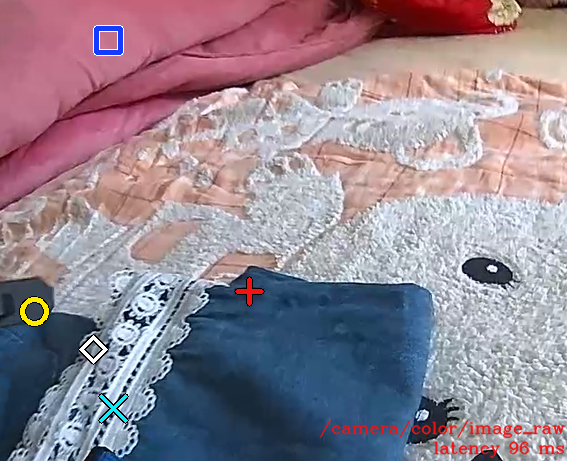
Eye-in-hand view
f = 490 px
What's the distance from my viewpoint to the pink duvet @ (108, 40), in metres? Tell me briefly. The pink duvet @ (108, 40) is at a depth of 0.602 metres.
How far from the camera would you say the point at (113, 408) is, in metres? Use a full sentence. The z-distance from the camera to the point at (113, 408) is 0.205 metres.
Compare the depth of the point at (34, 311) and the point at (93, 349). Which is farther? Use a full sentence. Comparing how far the point at (34, 311) and the point at (93, 349) are from the camera, the farther is the point at (93, 349).
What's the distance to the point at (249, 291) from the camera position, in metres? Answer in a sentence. The camera's distance to the point at (249, 291) comes out to 0.245 metres.
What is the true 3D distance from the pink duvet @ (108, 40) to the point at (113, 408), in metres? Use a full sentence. As the crow flies, the pink duvet @ (108, 40) to the point at (113, 408) is 0.547 metres.
